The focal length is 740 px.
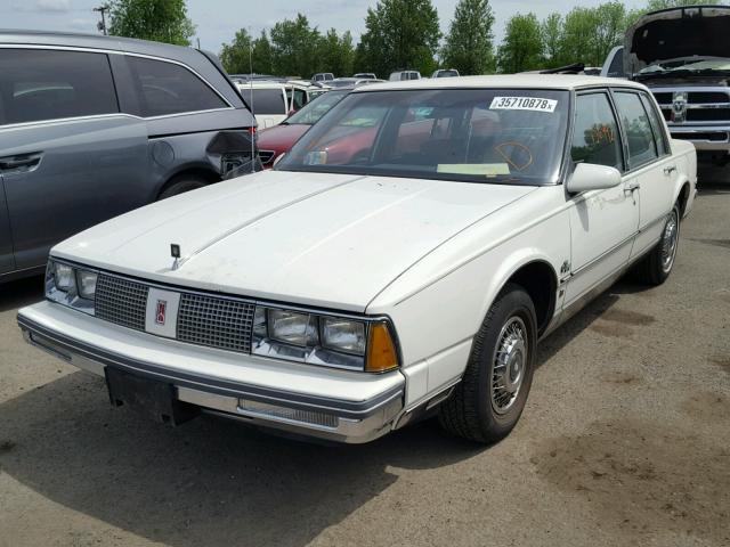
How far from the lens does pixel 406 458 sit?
3186mm

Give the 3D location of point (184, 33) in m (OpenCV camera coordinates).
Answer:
(-10.32, -13.71, 42.12)

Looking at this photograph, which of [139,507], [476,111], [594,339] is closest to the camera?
[139,507]

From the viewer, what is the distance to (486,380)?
299cm

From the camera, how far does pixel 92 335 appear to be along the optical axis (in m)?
2.93

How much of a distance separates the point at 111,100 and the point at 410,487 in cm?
399

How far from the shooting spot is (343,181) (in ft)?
12.4

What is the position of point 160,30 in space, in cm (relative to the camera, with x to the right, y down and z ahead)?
(-1062, -1263, 3828)

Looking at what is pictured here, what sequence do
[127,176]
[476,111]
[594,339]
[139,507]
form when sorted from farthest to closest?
1. [127,176]
2. [594,339]
3. [476,111]
4. [139,507]

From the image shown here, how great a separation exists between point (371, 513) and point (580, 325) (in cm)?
256

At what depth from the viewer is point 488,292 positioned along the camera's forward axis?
2.93 m

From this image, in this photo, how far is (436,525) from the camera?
2717mm

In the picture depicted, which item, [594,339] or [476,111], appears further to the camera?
[594,339]

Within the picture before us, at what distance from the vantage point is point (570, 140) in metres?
3.73

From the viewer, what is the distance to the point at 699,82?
10156 millimetres

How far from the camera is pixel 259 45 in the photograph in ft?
215

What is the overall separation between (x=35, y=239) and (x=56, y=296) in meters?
2.09

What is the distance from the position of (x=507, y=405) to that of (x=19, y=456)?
216 cm

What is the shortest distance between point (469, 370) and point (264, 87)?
39.1ft

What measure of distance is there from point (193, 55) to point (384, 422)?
15.7 ft

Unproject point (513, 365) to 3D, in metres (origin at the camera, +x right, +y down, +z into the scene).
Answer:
(0.65, 0.40, 3.24)

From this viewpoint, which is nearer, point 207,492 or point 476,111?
point 207,492

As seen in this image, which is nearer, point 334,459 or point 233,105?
point 334,459
